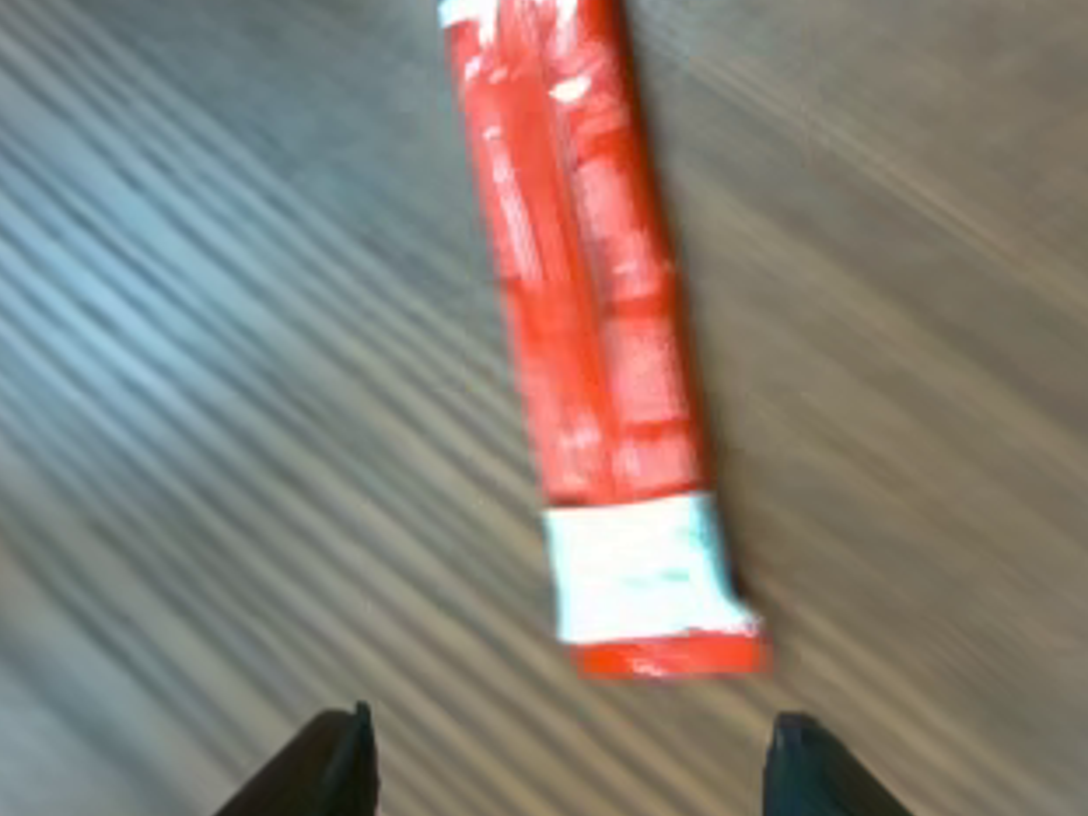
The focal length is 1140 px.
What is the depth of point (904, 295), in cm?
17.5
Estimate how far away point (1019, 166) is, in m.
0.166
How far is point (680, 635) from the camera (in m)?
0.193
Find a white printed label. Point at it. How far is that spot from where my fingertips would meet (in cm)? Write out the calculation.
Where the fingertips would meet: pixel (564, 763), depth ~ 9.5 cm
White printed label: pixel (641, 590), depth ~ 19.2 cm
Ahead = object depth - fingertip depth = 19.2 - 9.5 = 9.7 cm
Right of the fingertips ~ 1.3 cm
Down from the fingertips ~ 0.6 cm
Straight-line distance = sqrt(ahead**2 + right**2 + down**2) = sqrt(9.7**2 + 1.3**2 + 0.6**2) = 9.8 cm
